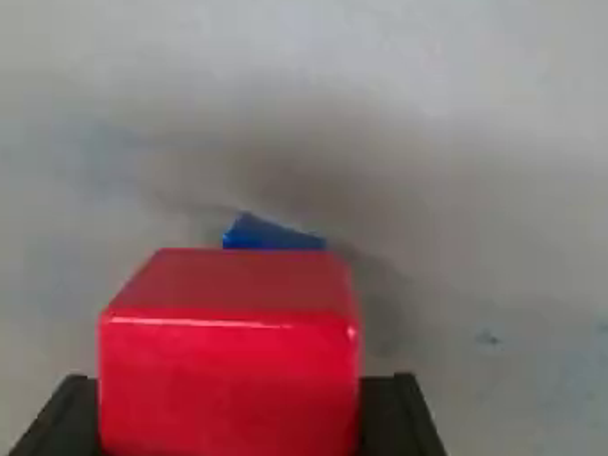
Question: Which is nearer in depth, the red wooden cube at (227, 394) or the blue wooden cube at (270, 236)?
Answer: That would be the red wooden cube.

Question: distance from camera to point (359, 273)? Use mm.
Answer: It's about 237 mm away.

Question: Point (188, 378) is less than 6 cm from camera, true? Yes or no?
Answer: No.

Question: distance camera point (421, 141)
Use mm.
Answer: Maybe 227 mm.

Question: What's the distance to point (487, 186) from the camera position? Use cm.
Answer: Depth: 23.0 cm.

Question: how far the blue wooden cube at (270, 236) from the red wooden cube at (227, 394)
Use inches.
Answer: The distance is about 4.3 in.

